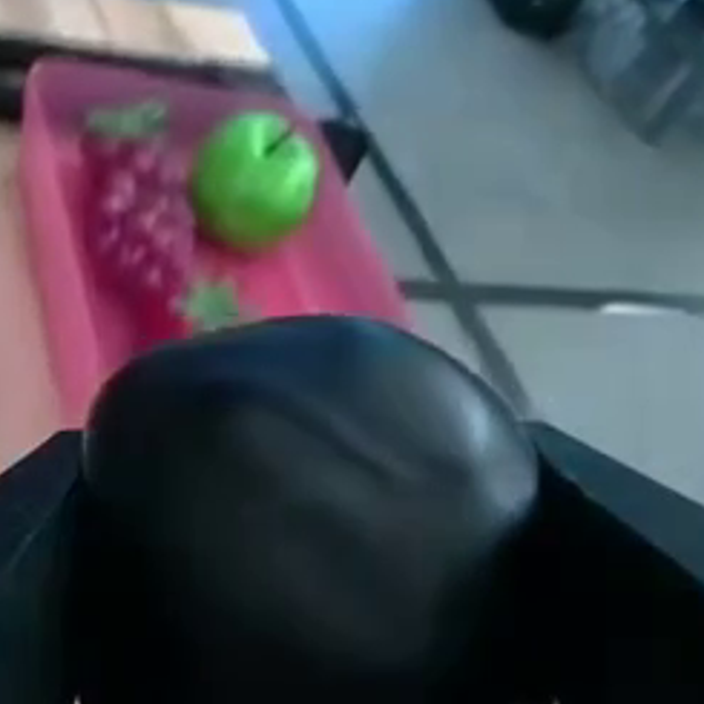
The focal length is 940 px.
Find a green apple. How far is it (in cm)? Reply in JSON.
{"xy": [260, 159], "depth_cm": 55.3}
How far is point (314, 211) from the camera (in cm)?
59.3
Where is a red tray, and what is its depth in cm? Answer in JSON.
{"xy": [317, 274], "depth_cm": 58.3}
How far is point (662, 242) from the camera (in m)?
2.718
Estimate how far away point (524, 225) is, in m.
2.485
